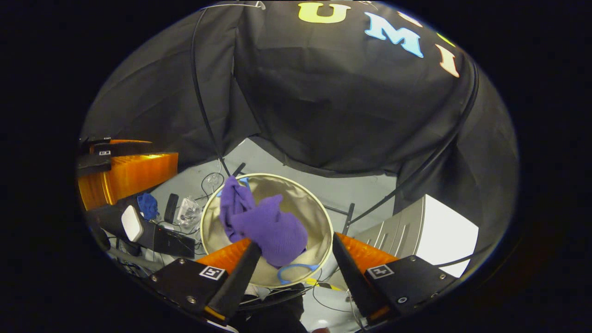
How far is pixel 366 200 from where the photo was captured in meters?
0.943

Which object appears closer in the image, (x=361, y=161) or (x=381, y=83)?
(x=381, y=83)

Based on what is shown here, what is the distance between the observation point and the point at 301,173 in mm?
1007

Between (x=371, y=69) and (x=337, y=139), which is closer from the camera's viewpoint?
(x=371, y=69)

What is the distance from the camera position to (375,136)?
29.52 inches

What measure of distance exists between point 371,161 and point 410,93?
1.886ft

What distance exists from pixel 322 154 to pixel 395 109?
54.1 cm

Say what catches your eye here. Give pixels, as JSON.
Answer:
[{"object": "blue cloth", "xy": [148, 203]}, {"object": "round cream laundry hamper", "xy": [325, 217]}, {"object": "white slatted cabinet", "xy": [439, 236]}, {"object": "purple knitted garment", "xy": [266, 226]}]

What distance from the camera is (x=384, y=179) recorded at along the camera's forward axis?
1.052 meters

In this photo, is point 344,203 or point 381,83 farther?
point 344,203

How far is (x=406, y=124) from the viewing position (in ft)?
2.079

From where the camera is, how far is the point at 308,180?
0.984m

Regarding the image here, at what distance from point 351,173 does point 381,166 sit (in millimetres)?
236

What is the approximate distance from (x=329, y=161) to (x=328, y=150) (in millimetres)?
99

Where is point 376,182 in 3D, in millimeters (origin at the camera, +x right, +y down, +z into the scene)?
(617, 112, 1031)

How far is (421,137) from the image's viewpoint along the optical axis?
660mm

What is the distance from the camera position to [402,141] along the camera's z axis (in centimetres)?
74.5

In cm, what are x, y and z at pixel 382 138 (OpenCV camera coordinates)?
(49.6, -21.3, 74.6)
